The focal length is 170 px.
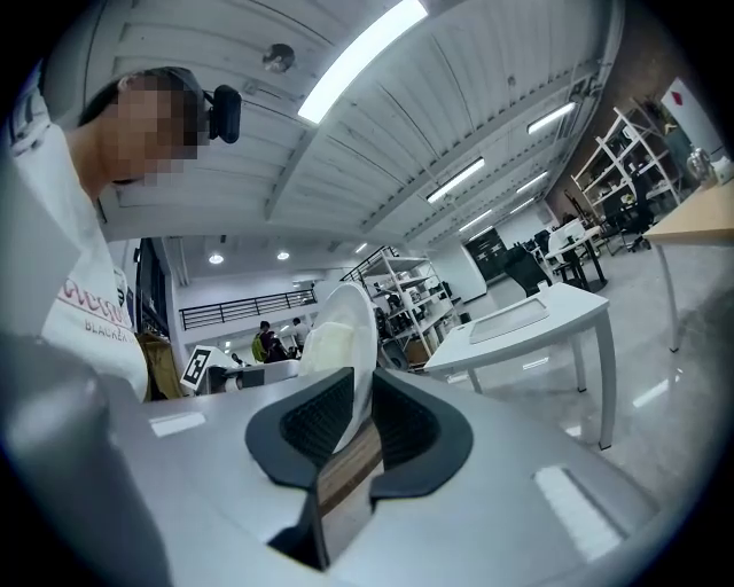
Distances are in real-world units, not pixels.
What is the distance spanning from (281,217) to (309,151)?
97.6 centimetres

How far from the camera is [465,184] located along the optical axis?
3.00 meters

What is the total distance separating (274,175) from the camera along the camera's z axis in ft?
4.83

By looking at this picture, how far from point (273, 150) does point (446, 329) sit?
339.8 cm

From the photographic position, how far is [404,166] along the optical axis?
2.07 m

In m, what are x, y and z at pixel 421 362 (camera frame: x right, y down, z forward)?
(0.742, 1.027, 2.202)

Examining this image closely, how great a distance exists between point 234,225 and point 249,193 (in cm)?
37.9

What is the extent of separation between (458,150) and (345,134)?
64.07 inches

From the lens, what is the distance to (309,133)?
3.723ft

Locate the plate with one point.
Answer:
[354,326]

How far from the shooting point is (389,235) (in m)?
3.86

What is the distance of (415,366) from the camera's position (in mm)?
2278

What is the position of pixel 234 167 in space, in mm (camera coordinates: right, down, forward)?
(-1220, -1105, 1164)

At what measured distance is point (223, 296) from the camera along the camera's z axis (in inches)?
207.97

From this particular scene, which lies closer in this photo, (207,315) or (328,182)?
(328,182)

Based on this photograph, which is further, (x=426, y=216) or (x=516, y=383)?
(x=426, y=216)

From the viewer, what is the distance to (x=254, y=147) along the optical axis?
3.573ft

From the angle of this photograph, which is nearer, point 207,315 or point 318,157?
point 318,157
